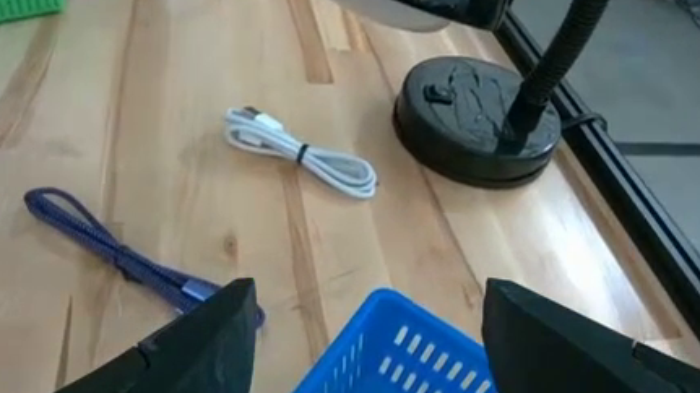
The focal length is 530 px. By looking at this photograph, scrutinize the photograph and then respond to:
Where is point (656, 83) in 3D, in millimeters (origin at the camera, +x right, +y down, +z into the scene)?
(1317, -483, 2326)

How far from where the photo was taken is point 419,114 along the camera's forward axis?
0.39m

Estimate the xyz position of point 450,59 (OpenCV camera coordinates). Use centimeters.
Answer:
(8.2, -11.2, 44.0)

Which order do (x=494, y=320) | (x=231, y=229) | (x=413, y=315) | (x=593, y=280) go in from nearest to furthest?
(x=494, y=320)
(x=413, y=315)
(x=231, y=229)
(x=593, y=280)

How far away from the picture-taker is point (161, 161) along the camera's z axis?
34.5 centimetres

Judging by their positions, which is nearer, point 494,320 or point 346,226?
point 494,320

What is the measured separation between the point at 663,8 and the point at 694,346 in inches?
125.38

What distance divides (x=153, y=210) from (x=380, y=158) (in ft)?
0.53

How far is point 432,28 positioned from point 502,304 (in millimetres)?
208

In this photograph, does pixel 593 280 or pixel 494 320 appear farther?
pixel 593 280

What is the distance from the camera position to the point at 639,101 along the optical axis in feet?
7.18

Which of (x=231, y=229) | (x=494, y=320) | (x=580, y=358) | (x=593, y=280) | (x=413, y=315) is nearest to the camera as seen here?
(x=580, y=358)

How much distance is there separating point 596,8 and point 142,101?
1.033ft

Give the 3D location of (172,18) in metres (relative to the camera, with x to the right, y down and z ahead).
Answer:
(-0.157, -0.157, 0.465)

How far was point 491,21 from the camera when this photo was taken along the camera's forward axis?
261 millimetres

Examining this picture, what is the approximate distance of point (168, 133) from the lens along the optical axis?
0.36 metres

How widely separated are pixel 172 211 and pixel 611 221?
0.30 metres

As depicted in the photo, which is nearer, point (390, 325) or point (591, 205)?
point (390, 325)

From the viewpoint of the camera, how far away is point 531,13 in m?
2.55

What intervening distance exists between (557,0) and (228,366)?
9.875 feet

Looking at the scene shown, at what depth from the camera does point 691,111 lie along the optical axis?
2212 millimetres

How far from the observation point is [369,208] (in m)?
0.35

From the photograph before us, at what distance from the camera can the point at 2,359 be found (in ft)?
0.78
